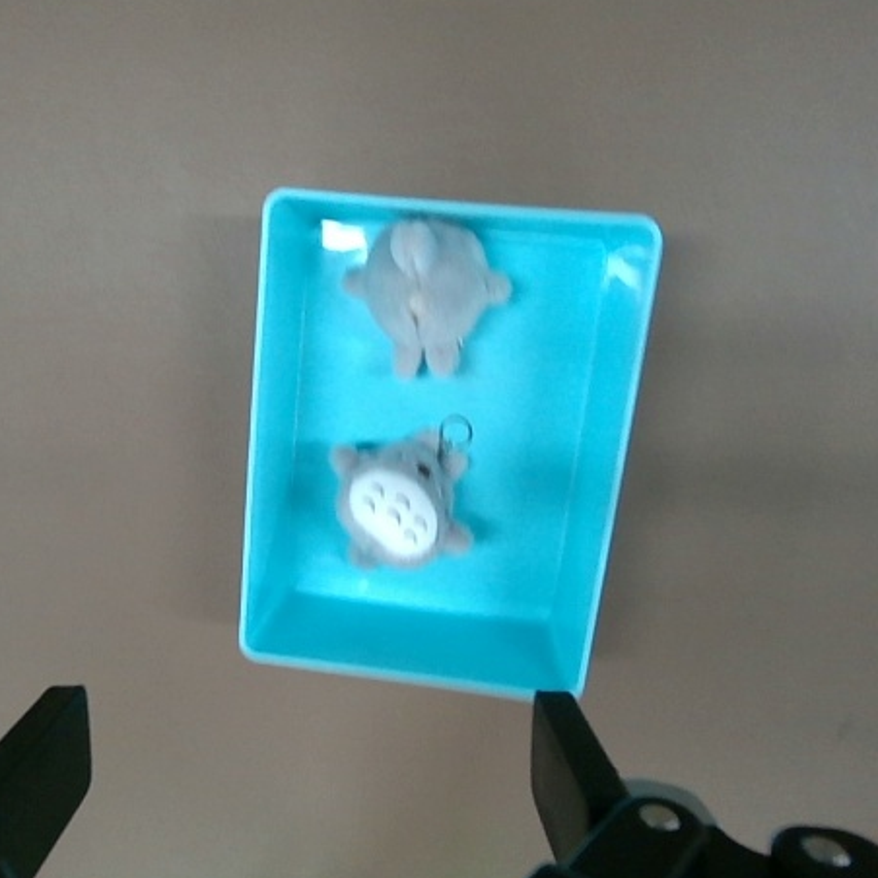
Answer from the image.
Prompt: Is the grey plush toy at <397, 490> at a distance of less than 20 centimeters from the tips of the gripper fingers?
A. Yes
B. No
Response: B.

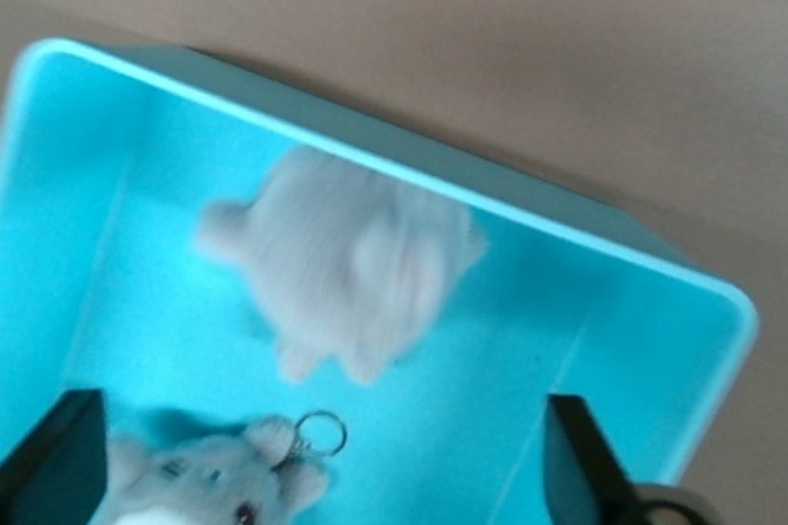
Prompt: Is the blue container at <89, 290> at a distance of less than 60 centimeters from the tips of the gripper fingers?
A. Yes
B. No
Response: A.

